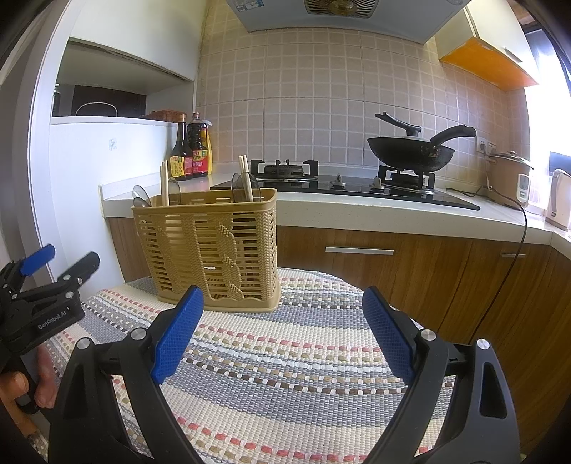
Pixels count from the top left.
**Where in the image can you see a tan plastic utensil basket? Don't guess: give N/A if it isn't shown.**
211,250

**In this picture, how far from the camera is the black gas hob at 342,186? Don't guess: give N/A if it isn't shown.**
507 millimeters

**Depth estimate for the surface at 241,359, please.**
200 millimeters

**Where in the image can you see the white kitchen counter? Don't guess: give N/A if it isn't shown.**
357,211

